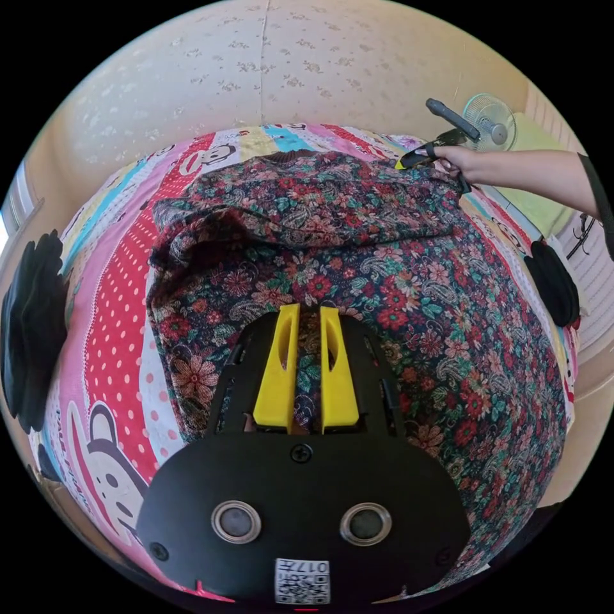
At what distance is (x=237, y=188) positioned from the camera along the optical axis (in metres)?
0.217

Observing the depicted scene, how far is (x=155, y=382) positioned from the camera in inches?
4.68

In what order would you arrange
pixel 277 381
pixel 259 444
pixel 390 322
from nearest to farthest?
1. pixel 259 444
2. pixel 277 381
3. pixel 390 322

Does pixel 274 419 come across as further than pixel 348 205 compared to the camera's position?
No

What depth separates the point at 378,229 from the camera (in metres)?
0.201

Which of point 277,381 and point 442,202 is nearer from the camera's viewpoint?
point 277,381

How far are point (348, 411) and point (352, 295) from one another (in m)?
0.129

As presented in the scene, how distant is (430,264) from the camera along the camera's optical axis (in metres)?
0.207

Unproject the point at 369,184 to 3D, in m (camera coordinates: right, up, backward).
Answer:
(0.104, 0.224, -0.256)

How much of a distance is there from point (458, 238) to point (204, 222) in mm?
380

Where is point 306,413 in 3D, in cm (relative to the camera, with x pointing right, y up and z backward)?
(-0.3, -7.4, -12.2)

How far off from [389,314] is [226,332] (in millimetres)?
155

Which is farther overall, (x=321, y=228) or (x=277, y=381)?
(x=321, y=228)

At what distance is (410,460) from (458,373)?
15.4 centimetres

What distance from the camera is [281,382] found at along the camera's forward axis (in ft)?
0.245

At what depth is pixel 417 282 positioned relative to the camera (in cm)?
19.0

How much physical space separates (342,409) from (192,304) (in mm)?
161

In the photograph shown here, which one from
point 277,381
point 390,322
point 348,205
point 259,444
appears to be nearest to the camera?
point 259,444

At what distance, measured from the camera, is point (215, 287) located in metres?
0.167

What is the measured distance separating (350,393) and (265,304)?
0.128 m

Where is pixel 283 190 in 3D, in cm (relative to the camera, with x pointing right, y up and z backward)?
(-3.9, 17.8, -22.4)

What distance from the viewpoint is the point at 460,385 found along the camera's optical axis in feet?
0.433

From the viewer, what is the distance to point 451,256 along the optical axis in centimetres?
21.9
